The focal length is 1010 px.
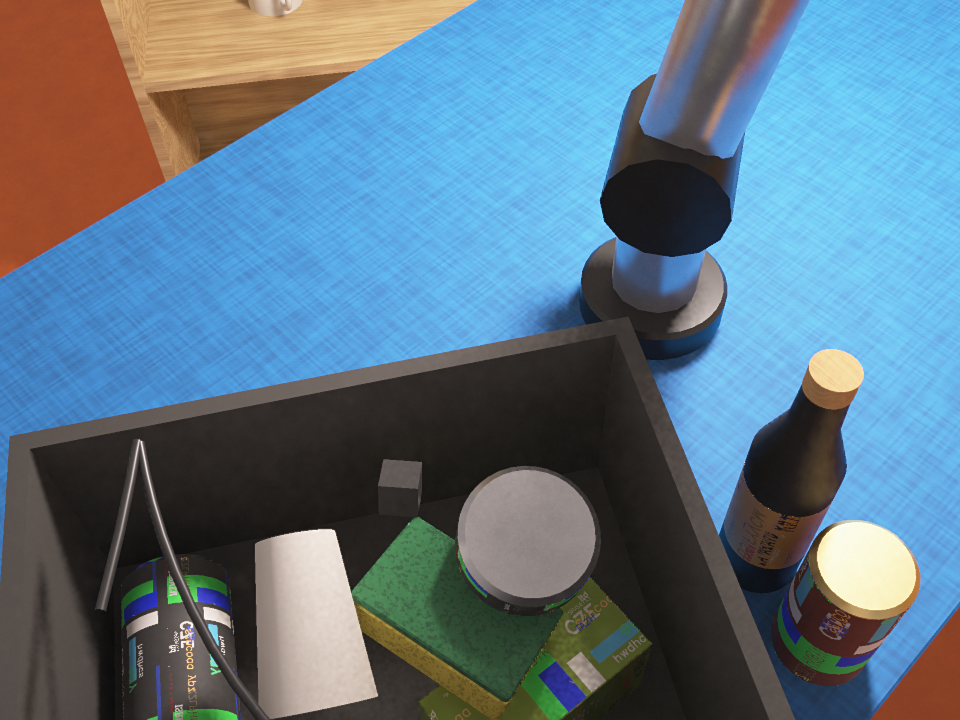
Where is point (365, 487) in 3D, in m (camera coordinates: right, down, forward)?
(-0.084, 0.094, 0.745)

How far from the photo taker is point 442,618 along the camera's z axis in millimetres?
595

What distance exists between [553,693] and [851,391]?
0.251 meters

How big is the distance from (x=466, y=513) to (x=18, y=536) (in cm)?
25.9

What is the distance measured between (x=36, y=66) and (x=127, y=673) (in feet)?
7.557

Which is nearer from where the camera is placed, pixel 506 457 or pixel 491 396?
pixel 491 396

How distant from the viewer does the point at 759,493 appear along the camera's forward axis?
2.120ft

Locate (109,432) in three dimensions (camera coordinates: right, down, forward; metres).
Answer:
(-0.229, 0.045, 0.628)

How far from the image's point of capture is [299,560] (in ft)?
1.867

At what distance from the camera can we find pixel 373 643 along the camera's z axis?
2.348 feet

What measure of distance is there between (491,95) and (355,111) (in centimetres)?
14.6

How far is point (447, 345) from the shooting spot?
2.888 feet

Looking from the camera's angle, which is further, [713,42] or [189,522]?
[189,522]

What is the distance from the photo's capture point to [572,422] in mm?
739

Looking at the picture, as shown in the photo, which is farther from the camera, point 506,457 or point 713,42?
point 506,457

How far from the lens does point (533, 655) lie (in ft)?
1.939

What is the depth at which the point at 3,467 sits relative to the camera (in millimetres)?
815
